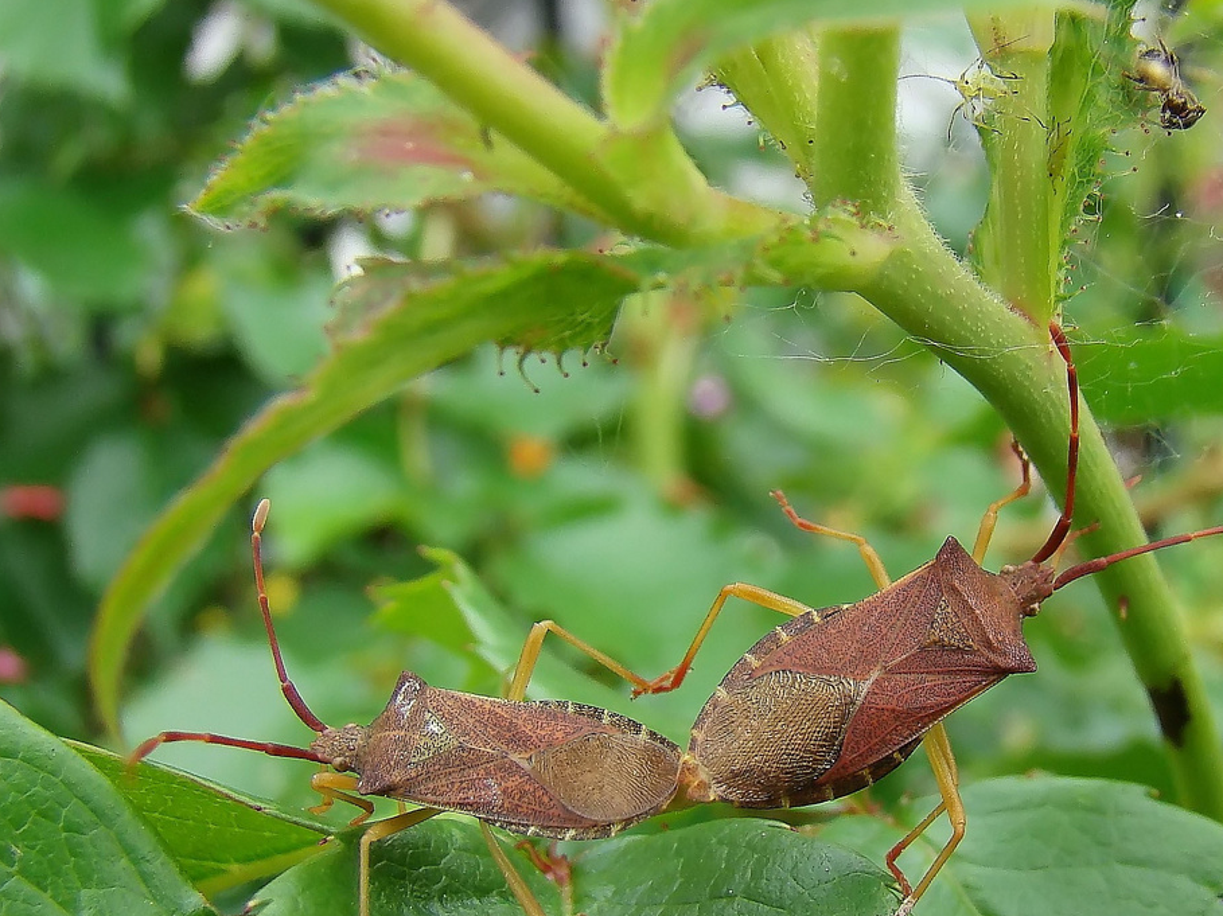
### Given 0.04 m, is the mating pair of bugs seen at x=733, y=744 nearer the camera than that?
no

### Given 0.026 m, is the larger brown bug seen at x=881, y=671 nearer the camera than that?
no

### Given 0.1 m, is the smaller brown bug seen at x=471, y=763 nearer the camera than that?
yes

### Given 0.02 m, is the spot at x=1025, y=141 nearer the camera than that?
no

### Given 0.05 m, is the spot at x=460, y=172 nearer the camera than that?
yes

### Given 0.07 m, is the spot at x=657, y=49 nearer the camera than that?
yes

